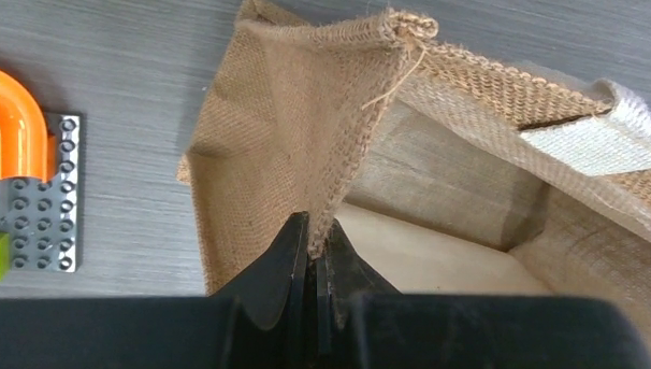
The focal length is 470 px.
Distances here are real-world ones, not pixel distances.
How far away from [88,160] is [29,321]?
363mm

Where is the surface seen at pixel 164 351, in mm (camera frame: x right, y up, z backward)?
(-11, -11, -32)

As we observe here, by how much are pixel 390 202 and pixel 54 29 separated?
294 millimetres

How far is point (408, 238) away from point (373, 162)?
6.9 centimetres

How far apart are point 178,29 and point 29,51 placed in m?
0.11

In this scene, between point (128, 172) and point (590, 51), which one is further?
point (590, 51)

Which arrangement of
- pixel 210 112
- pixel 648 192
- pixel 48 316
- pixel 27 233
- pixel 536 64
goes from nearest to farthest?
pixel 48 316 → pixel 648 192 → pixel 210 112 → pixel 27 233 → pixel 536 64

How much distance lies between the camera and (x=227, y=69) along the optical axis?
33.1 cm

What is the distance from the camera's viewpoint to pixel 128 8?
33.0 centimetres

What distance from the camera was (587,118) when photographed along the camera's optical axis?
127 mm

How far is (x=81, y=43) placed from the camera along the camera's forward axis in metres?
0.33

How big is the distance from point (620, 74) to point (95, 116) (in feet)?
1.52

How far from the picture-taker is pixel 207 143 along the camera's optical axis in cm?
32.8

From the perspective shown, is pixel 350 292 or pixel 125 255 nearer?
pixel 350 292

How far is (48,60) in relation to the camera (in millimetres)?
330

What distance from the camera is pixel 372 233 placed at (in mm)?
376

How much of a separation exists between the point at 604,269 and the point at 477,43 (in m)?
0.20

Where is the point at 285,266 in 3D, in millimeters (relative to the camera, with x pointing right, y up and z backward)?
(-8, -17, -98)

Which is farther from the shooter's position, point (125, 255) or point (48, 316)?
point (125, 255)

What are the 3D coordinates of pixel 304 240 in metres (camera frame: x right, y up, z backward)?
(-0.005, -0.014, -0.116)

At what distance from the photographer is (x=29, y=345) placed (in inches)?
1.26

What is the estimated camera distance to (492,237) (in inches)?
16.79

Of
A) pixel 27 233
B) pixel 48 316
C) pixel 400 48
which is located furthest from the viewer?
pixel 27 233
